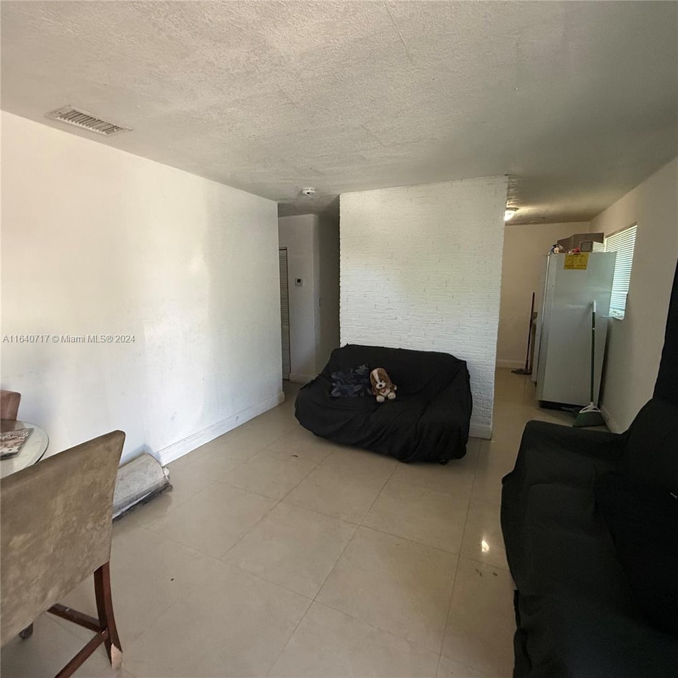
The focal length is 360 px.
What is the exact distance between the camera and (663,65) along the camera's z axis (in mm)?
1441

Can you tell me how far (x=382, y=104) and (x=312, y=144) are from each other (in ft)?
2.14

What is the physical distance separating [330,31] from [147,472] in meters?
2.67

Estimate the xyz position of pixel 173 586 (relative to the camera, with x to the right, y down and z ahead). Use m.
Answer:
(-0.82, 1.23, 1.77)

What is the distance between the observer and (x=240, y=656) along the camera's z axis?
1439 mm

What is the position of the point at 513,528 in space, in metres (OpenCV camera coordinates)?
(1.00, 1.09, 2.04)

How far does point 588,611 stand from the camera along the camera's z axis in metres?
1.11

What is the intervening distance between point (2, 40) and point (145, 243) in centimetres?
142

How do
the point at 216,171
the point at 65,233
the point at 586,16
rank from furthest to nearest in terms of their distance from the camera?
the point at 216,171
the point at 65,233
the point at 586,16

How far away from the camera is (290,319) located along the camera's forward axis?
521cm

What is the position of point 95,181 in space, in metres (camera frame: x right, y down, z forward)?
(-1.58, -1.02, 2.30)

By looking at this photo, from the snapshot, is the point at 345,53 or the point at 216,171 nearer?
the point at 345,53

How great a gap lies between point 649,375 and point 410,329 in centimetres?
191

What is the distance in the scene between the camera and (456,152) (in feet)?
8.06

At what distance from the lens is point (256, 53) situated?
53.7 inches

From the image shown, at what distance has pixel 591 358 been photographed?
3826 mm

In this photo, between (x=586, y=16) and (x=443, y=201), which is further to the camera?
(x=443, y=201)

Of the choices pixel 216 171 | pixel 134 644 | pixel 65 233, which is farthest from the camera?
pixel 216 171

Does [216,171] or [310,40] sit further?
[216,171]

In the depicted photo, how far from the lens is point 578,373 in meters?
3.92

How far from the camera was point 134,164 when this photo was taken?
2527 mm

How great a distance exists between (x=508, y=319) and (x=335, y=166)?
4.33 m

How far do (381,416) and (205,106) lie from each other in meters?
2.38
